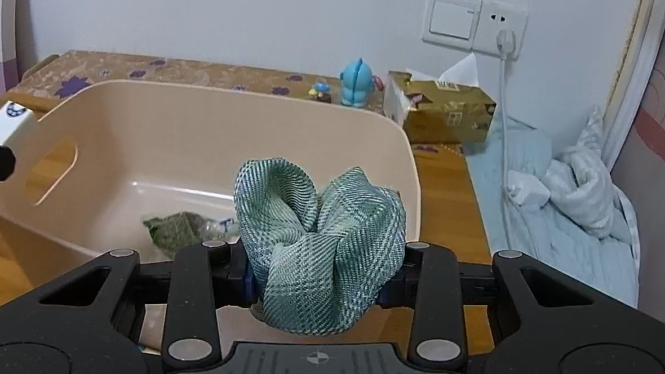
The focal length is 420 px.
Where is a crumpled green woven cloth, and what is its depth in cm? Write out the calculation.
Pixel: (318, 241)
Opposite edges: (244, 247), (405, 247)
Span in the image = 405 - 244 = 161 px
Actual span ≈ 4.0 cm
Distance = focal length · actual span / span in the image = 420 · 4.0 / 161 = 10.4 cm
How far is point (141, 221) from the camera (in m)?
0.38
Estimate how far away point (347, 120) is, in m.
0.37
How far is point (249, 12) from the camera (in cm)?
68.5
